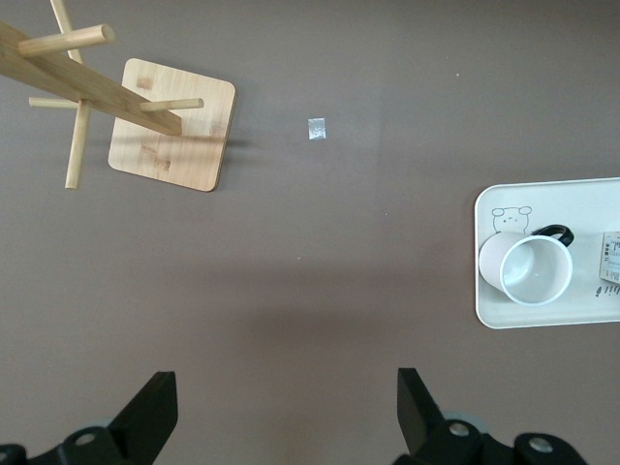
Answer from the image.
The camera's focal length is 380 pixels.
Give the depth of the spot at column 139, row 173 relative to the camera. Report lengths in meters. Around 0.548m.
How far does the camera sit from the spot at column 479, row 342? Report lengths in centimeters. The spot at column 479, row 342 sits about 58.3cm away.
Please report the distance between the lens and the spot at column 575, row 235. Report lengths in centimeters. 56.3cm from the camera.
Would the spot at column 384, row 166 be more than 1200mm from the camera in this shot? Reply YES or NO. NO
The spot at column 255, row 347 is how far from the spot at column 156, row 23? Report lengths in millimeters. Somewhere around 497mm.
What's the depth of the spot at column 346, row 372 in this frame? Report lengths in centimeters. Roughly 58.9cm from the viewpoint.
